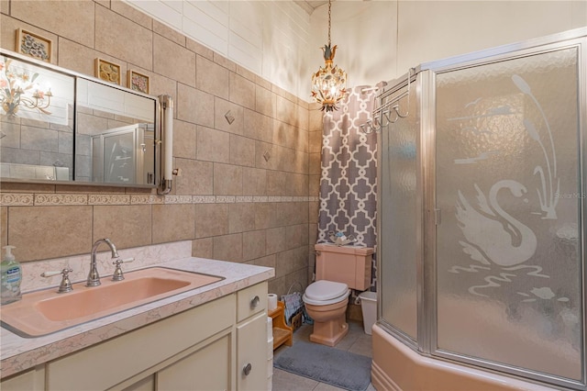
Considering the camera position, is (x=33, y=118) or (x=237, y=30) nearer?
(x=33, y=118)

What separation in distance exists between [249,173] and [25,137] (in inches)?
59.6

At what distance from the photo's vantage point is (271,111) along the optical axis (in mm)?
2842

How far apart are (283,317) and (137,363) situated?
5.88ft

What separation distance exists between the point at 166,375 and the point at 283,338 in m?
1.60

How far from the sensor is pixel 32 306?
1.10 meters

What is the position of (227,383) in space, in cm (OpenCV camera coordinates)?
(-28, 81, 136)

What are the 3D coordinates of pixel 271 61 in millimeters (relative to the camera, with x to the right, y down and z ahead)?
(-205, -1223, 2865)

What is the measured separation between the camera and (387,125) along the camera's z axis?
2.24m

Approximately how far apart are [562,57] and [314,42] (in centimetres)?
242

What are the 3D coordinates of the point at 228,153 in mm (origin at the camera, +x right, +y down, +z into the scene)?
(-484, -313, 2357)

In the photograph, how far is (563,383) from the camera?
5.01ft

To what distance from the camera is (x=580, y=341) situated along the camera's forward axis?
1.51 m

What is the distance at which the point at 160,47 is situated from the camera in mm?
1834

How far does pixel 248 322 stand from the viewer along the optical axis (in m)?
1.46

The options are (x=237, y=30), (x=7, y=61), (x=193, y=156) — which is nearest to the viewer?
(x=7, y=61)

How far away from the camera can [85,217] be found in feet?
4.83

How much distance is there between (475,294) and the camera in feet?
5.71

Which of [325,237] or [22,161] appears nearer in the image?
[22,161]

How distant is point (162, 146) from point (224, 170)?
1.87 feet

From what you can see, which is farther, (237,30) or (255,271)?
(237,30)

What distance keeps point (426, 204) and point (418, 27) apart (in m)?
1.96

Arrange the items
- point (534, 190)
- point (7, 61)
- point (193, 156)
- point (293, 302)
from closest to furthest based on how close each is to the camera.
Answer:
point (7, 61) → point (534, 190) → point (193, 156) → point (293, 302)
